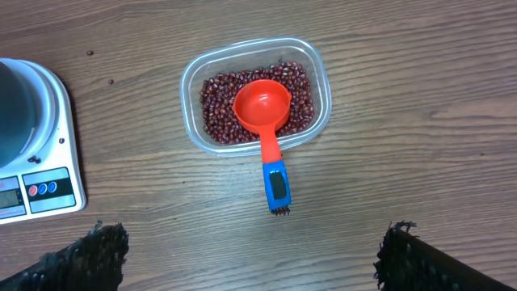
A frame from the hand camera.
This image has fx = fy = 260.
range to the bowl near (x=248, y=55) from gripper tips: 23.9 cm
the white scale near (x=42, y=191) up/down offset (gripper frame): down by 13.4 cm
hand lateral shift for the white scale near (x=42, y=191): left by 29.4 cm
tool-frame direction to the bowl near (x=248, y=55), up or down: up
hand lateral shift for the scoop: right by 0.6 cm
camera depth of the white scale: 35.5 cm
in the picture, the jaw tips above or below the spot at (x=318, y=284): above
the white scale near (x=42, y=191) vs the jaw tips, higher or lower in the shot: higher
